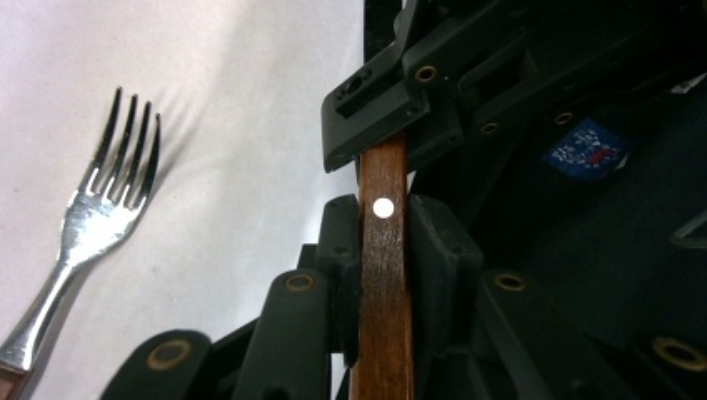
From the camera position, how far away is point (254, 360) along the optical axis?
47 mm

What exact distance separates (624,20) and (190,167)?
0.482 ft

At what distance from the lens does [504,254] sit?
0.21 m

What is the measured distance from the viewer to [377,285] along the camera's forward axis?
0.08 meters

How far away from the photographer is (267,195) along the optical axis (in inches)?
6.00

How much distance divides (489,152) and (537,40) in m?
0.13

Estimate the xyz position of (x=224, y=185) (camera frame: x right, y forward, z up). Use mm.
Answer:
(-53, 149, 6)

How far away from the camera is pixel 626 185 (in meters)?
0.20

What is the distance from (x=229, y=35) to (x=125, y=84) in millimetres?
45

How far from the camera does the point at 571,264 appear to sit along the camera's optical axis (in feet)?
0.66

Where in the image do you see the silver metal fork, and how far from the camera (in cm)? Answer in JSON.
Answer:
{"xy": [100, 207], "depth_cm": 13.8}

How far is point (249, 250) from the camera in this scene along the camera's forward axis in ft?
0.49

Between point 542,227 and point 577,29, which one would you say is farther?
point 542,227

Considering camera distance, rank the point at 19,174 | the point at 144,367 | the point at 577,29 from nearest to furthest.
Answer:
the point at 144,367, the point at 577,29, the point at 19,174

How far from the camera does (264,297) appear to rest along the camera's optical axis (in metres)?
0.15

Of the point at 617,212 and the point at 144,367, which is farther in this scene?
the point at 617,212

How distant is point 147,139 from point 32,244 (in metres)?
0.06

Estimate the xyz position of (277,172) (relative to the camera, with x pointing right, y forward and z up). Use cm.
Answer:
(-3.2, 15.4, 1.2)
